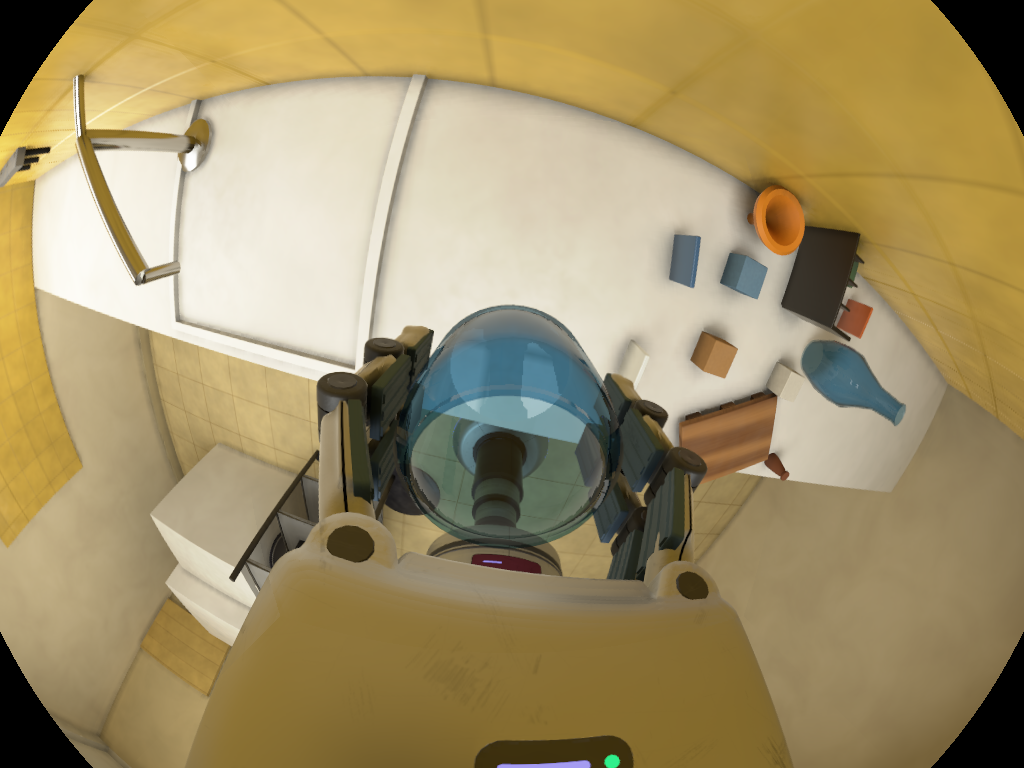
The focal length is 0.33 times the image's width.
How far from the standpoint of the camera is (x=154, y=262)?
0.43 metres

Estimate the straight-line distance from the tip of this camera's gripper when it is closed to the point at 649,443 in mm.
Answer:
63

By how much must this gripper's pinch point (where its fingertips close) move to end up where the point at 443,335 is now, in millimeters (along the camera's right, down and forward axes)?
(-103, -86, 363)

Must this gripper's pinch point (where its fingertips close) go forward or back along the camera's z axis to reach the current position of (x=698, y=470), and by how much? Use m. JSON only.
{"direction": "back", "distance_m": 0.056}

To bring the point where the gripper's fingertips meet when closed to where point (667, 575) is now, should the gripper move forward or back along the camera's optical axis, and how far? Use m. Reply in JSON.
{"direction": "back", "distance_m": 0.094}

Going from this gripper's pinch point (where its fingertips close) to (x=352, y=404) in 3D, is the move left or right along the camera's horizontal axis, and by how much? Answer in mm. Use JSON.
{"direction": "left", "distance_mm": 40}

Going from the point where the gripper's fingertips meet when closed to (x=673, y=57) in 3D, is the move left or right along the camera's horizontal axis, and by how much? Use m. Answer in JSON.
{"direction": "right", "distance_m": 0.142}

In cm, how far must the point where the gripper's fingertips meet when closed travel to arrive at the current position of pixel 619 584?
10.0

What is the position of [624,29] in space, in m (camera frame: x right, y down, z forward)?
(0.093, -0.292, 0.162)

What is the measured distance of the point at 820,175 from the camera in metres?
0.23

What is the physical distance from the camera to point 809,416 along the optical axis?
0.57 metres

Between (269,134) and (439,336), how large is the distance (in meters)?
0.47

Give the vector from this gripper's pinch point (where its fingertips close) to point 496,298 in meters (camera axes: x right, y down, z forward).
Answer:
(-0.022, -0.137, 0.339)

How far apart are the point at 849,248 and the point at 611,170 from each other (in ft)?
1.31

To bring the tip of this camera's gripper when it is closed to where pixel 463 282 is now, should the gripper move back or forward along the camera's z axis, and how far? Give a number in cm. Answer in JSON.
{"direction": "forward", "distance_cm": 32.9}

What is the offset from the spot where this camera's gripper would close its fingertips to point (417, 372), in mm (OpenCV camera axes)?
(-38, -17, -12)

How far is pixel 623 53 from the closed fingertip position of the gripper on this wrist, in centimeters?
33.9

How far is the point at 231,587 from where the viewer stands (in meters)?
1.24

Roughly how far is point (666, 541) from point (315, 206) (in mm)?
580

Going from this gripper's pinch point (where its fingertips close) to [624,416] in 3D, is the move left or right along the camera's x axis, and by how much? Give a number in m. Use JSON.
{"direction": "right", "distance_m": 0.047}
